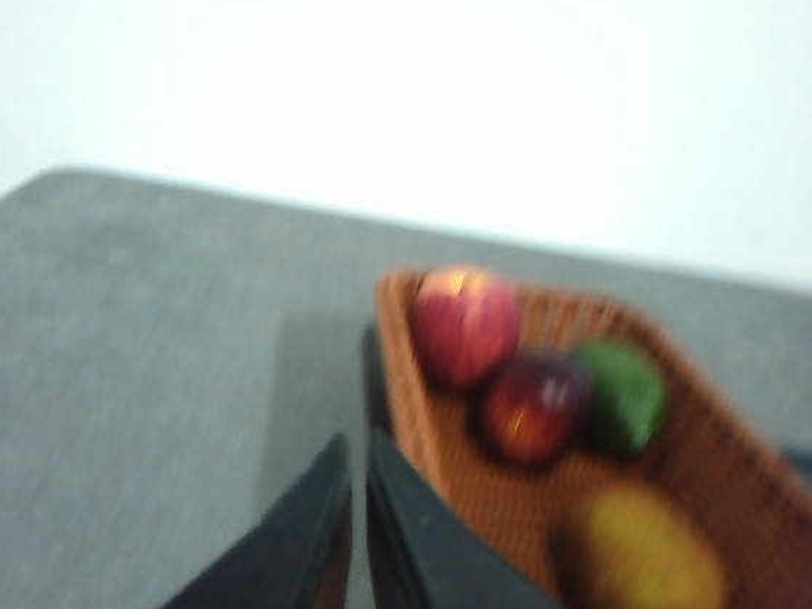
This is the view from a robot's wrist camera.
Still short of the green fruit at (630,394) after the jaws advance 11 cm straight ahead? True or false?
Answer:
true
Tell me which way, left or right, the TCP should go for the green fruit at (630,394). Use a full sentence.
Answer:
To line up with the green fruit at (630,394), the gripper must shift right.
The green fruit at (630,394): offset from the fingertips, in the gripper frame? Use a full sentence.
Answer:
Using the gripper's own axes, the move from the fingertips to the green fruit at (630,394) is 15.0 cm to the right, 11.2 cm down and 22.2 cm forward.
